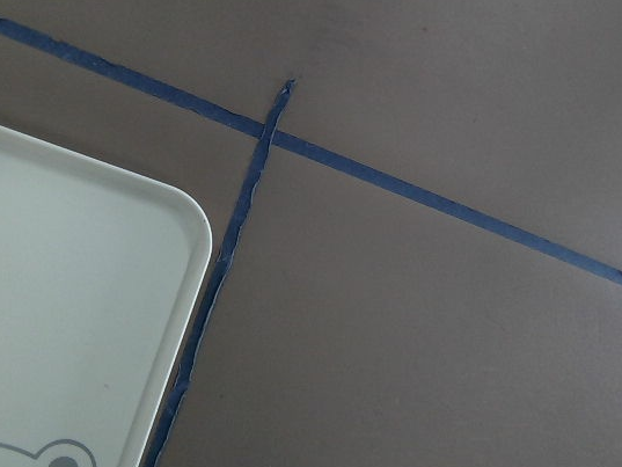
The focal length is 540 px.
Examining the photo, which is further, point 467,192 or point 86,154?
point 467,192

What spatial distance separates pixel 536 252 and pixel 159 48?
293mm

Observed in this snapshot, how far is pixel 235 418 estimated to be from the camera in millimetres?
332

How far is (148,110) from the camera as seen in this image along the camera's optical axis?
32.6 centimetres

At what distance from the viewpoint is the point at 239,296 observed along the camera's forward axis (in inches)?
13.21

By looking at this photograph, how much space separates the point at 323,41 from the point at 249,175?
0.337ft

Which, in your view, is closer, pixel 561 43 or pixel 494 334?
pixel 494 334

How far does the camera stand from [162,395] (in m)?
0.32

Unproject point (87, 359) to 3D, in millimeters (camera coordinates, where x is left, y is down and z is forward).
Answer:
(129, 73, 309)

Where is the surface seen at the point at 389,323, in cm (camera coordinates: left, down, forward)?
(-5.3, 6.1, 36.1)

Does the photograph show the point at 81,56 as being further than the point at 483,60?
No

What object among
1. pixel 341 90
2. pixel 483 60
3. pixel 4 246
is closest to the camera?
pixel 4 246

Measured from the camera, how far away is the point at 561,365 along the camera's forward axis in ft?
1.30

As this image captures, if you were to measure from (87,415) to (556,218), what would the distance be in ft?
1.13

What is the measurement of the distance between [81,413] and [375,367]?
7.20 inches

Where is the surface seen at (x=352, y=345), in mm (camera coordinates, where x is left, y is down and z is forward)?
(-28, 74, 354)

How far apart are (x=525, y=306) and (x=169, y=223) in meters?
0.26

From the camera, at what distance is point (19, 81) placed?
0.31 m

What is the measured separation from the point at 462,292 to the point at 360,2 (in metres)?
0.21

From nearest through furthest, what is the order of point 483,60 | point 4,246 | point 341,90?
point 4,246 < point 341,90 < point 483,60

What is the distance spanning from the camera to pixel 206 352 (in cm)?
32.9

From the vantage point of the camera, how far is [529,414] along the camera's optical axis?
1.268ft

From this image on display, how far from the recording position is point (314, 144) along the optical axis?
352 mm
